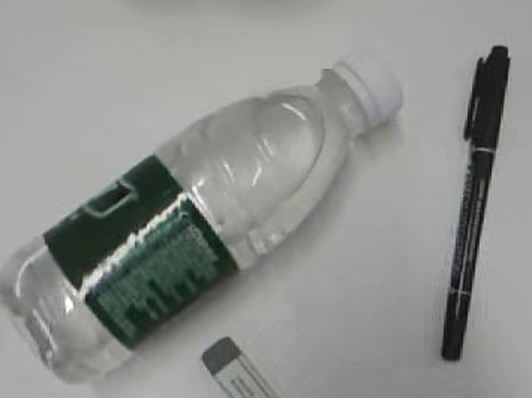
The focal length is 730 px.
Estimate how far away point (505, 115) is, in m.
0.33
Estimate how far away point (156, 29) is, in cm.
34.7
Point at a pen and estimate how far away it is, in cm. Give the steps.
Position in the image: (483, 120)
Opposite edges: (443, 357), (496, 47)
Span in the image = √((496 - 443)² + (357 - 47)²) = 314 px
Physical span ≈ 13.7 cm
Distance from the camera = focal length × physical span / span in the image = 730 × 13.7 / 314 = 31.9 cm
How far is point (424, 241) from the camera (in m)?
0.32
